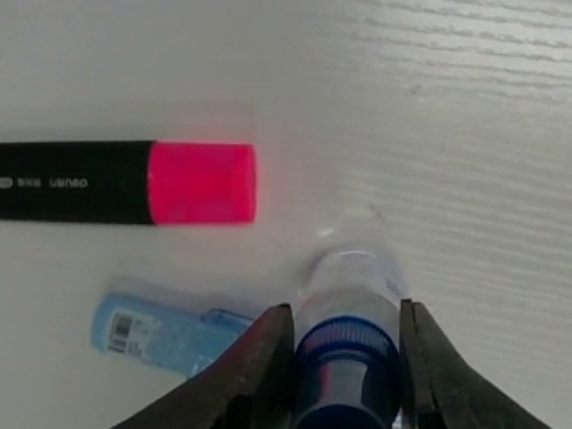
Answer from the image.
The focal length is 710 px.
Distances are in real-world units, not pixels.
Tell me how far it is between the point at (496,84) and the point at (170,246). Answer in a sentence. The distance separating the point at (496,84) and the point at (170,246) is roughly 0.124 meters.
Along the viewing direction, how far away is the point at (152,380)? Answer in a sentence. In this image, the depth of the point at (152,380) is roughly 0.251 meters.
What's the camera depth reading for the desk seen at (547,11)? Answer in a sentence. The distance from the camera to the desk seen at (547,11) is 0.228 meters.
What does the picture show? A dark gripper holds a clear item with a blue ribbed cap above a pale surface, near a black and pink highlighter and a light blue object with a barcode label.
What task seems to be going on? Picking up or placing an object
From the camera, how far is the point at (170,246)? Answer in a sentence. The estimated depth of the point at (170,246) from the camera is 0.247 meters.
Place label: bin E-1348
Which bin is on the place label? E-1348
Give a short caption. Gripper at work on a pale tabletop
